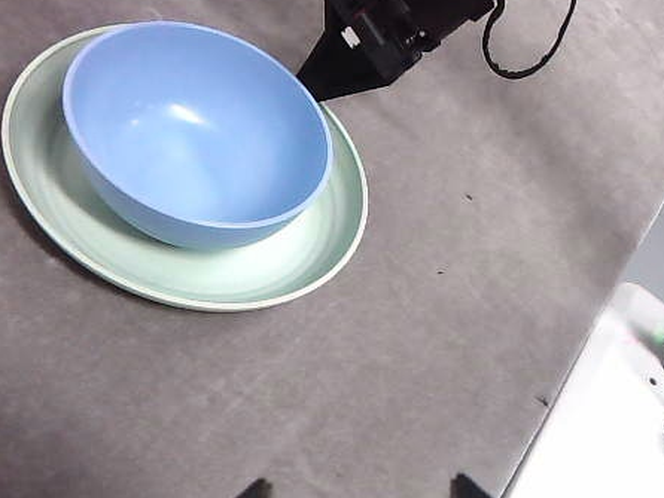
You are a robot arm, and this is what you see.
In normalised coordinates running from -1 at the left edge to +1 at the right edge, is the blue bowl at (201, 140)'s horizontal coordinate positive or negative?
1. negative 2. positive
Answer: 1.
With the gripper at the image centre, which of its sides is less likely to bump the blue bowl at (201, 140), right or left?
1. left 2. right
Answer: 2.
